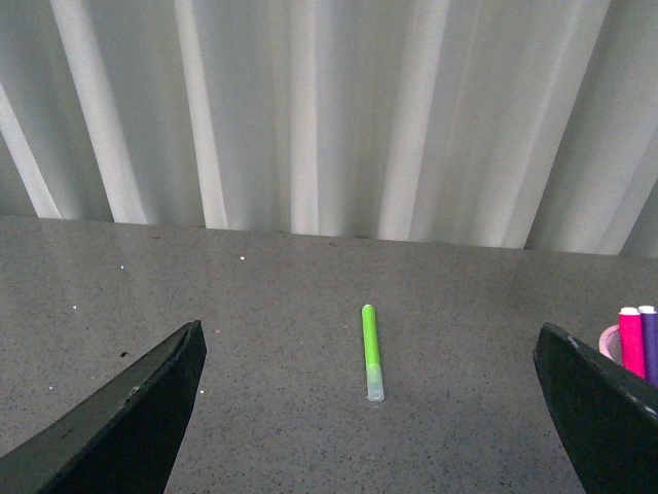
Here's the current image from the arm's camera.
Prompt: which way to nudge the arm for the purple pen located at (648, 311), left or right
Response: right

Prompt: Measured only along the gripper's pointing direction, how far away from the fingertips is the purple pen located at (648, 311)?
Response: 20.0 cm

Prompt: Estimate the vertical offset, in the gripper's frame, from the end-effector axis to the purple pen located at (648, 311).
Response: 14.9 cm down

